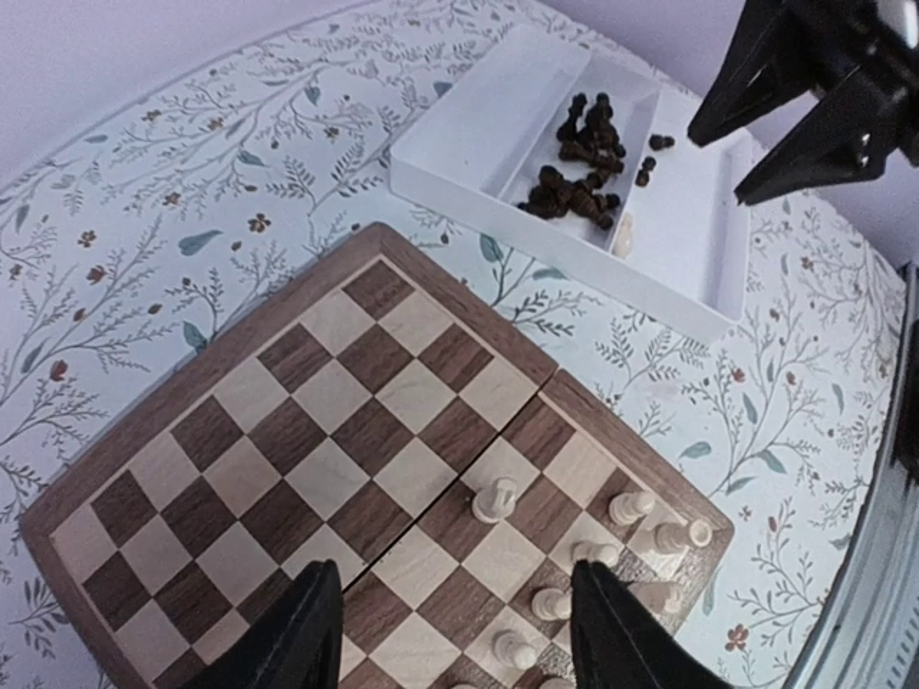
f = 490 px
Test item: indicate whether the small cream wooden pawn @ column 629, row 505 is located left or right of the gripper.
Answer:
Right
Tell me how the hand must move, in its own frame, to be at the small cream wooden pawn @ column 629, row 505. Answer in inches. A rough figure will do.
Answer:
3 in right / 3 in down / 4 in forward
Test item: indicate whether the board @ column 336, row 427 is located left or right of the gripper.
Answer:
Left
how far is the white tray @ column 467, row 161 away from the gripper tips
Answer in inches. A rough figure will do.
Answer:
13 in
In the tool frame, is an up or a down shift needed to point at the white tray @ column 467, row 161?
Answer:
Up
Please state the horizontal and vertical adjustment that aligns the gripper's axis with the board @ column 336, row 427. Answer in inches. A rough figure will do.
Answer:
2 in left / 2 in down
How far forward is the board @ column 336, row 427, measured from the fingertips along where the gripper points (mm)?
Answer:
129 mm
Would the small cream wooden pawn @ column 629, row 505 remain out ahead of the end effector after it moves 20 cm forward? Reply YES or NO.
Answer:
NO
